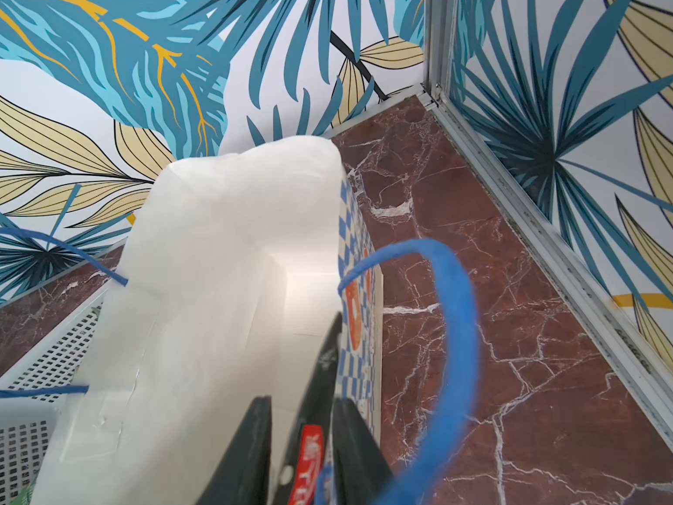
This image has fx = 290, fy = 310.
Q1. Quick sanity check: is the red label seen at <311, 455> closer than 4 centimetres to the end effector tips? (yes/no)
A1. yes

